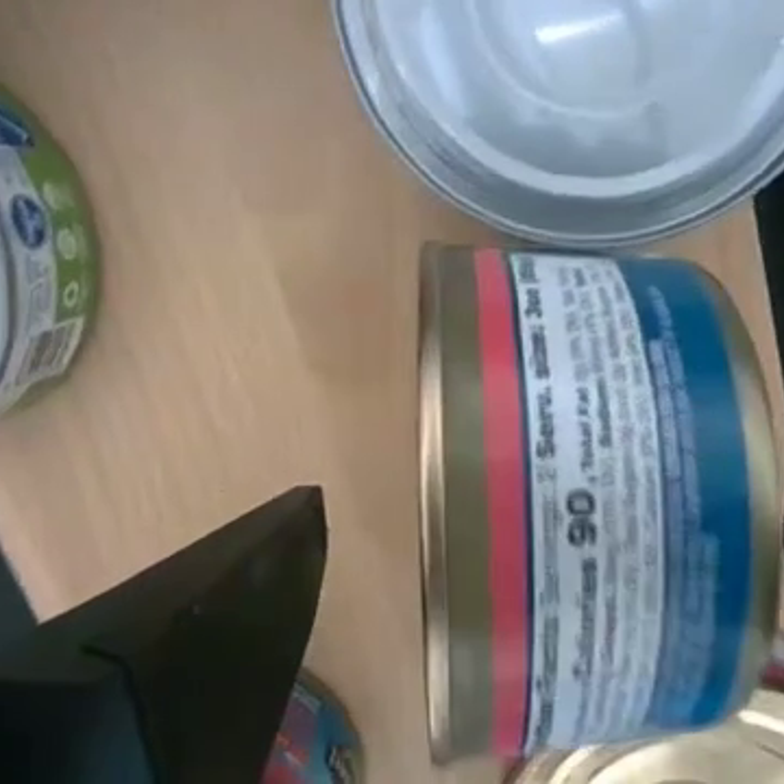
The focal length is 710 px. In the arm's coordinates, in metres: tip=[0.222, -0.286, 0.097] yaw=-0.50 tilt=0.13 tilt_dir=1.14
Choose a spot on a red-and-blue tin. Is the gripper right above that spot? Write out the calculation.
Red-and-blue tin: pixel (593, 491)
Spot straight below the gripper: (557, 513)
Gap right in the image ≈ 0.003 m
Gap up in the image ≈ 0.011 m
Image right, in the arm's axes = (cos(yaw), sin(yaw)) = (cos(-0.50), sin(-0.50)) = (0.878, -0.479)
Image up, in the arm's axes = (-sin(yaw), cos(yaw)) = (0.479, 0.878)
Move = gap right × image right + gap up × image up = 0.003 × (0.878, -0.479) + 0.011 × (0.479, 0.878) = (0.008, 0.008) m
Target = tip + move = (0.222, -0.286) + (0.008, 0.008) = (0.230, -0.278) m
Distance to move = √(0.008² + 0.008²) = 0.011 m
Lined up (within 0.02 m)? 0.011 < 0.02, so yes
